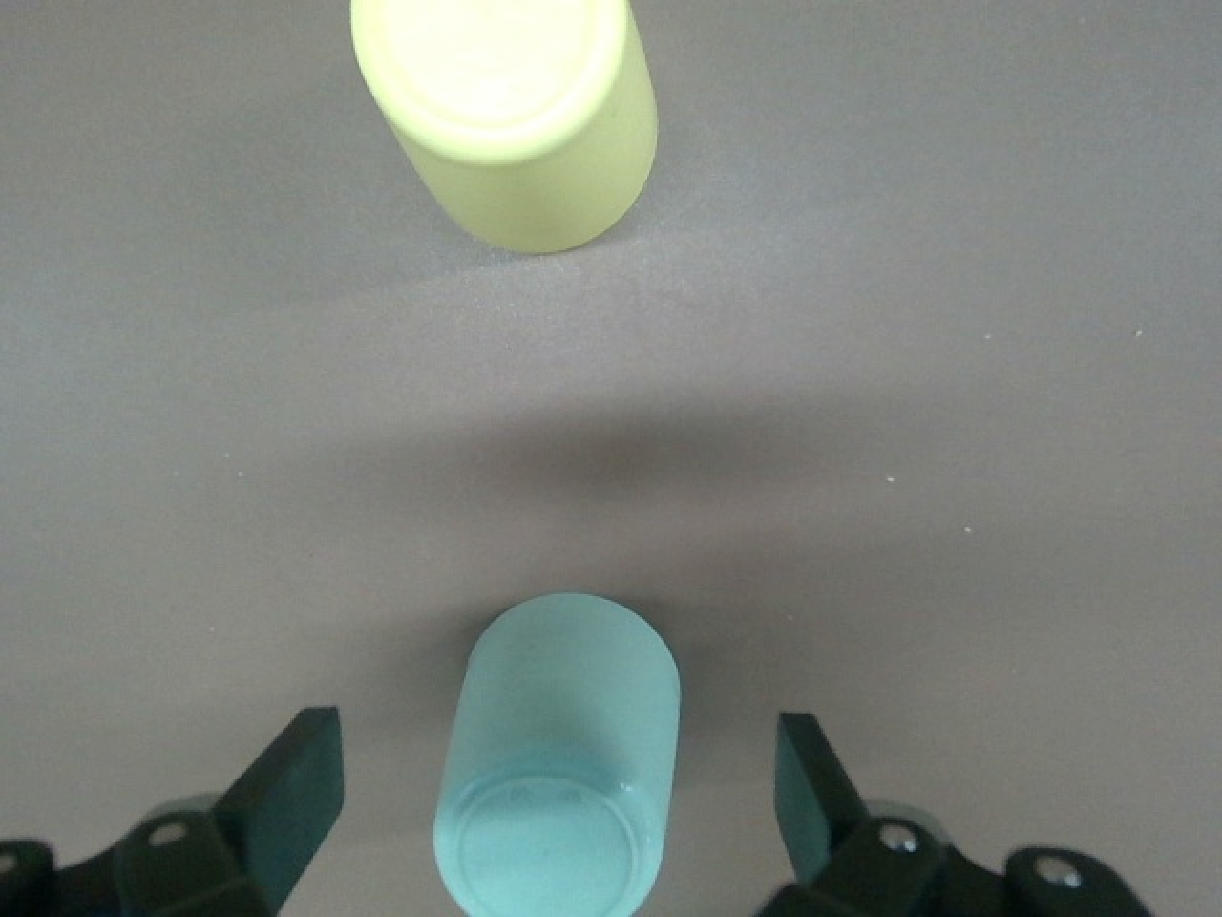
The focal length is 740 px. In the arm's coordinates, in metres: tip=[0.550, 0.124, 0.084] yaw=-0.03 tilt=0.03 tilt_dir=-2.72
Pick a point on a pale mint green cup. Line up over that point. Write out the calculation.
Pale mint green cup: at (548, 830)
Spot straight below the gripper: (579, 658)
Gap right in the picture ≈ -0.005 m
Gap up in the picture ≈ -0.025 m
Picture right, in the arm's axes = (cos(yaw), sin(yaw)) = (cos(-0.03), sin(-0.03)) = (1.000, -0.030)
Picture up, in the arm's axes = (-sin(yaw), cos(yaw)) = (0.030, 1.000)
Move = gap right · picture right + gap up · picture up = -0.005 · (1.000, -0.030) + (-0.025) · (0.030, 1.000) = (-0.006, -0.025) m
New position = tip + move = (0.550, 0.124) + (-0.006, -0.025) = (0.544, 0.099) m
Distance to move = √((-0.006)² + (-0.025)²) = 0.026 m
Lined up before moving (within 0.02 m)? 0.026 ≥ 0.02, so no
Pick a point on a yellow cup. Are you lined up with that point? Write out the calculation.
Yellow cup: at (520, 109)
Spot straight below the gripper: (579, 658)
Gap right in the picture ≈ -0.008 m
Gap up in the picture ≈ 0.133 m
Picture right, in the arm's axes = (cos(yaw), sin(yaw)) = (cos(-0.03), sin(-0.03)) = (1.000, -0.030)
Picture up, in the arm's axes = (-sin(yaw), cos(yaw)) = (0.030, 1.000)
Move = gap right · picture right + gap up · picture up = -0.008 · (1.000, -0.030) + 0.133 · (0.030, 1.000) = (-0.004, 0.133) m
New position = tip + move = (0.550, 0.124) + (-0.004, 0.133) = (0.546, 0.257) m
Distance to move = √((-0.004)² + 0.133²) = 0.133 m
Lined up (within 0.02 m)? 0.133 ≥ 0.02, so no
